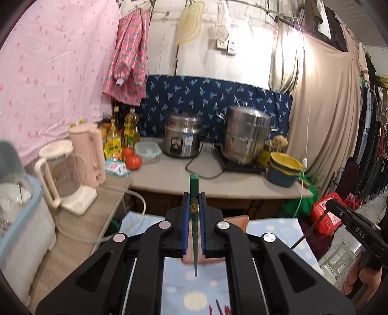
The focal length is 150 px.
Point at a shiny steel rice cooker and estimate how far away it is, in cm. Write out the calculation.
Position in the image: (183, 136)
Opposite edges: (180, 157), (183, 115)
Size in the image = √((183 - 180)² + (157 - 115)²) = 42 px
Actual size ≈ 25.7 cm
Distance from the camera = focal length × actual size / size in the image = 150 × 25.7 / 42 = 91.8 cm
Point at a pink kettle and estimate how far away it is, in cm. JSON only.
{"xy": [88, 150], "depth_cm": 45.5}
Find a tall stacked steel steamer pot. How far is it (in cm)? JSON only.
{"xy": [247, 136], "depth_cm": 77.5}
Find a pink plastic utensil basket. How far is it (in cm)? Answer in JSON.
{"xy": [239, 220], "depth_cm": 38.5}
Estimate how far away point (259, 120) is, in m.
0.730
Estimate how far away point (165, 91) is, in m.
1.015
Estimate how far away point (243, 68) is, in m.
1.039
